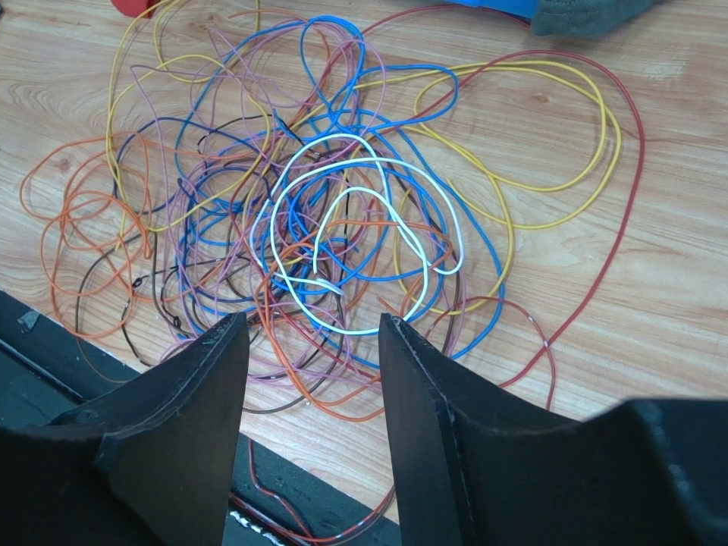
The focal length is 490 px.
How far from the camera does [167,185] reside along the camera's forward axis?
357mm

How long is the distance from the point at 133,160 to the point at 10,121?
0.166 m

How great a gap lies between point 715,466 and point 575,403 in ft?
0.802

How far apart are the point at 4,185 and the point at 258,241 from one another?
268mm

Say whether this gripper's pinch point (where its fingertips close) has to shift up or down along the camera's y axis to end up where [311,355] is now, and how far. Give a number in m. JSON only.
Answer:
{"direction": "down", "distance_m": 0.033}

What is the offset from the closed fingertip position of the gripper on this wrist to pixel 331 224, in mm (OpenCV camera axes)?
(-3, -45, 135)

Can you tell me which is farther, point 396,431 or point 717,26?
point 717,26

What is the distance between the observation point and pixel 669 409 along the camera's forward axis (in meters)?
0.037

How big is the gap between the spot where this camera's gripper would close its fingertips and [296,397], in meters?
0.154

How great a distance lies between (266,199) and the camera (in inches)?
12.90

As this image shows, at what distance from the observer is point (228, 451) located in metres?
0.115

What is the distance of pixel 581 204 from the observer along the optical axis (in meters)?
0.287

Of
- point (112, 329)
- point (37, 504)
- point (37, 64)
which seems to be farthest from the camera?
point (37, 64)

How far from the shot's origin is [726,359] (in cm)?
25.0

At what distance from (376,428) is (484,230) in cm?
12.9

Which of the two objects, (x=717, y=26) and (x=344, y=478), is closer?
(x=344, y=478)

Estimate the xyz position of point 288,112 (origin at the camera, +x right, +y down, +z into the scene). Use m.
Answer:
(-0.055, -0.117, 0.351)

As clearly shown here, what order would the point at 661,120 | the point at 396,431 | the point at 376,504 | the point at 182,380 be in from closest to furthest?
the point at 182,380 < the point at 396,431 < the point at 376,504 < the point at 661,120

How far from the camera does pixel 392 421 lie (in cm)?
12.2

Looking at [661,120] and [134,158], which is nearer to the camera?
[661,120]

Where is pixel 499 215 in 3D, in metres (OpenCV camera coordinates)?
(0.078, -0.034, 0.296)

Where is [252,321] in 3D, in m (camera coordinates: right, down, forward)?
(-0.072, 0.031, 0.306)

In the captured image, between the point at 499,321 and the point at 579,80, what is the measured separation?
158 millimetres

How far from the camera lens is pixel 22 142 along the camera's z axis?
413 mm

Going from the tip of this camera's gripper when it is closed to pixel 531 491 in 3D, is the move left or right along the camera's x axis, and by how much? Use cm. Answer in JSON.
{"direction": "right", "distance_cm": 3.4}

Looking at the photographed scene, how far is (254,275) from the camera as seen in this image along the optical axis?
316 mm

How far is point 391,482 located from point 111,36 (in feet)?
1.455
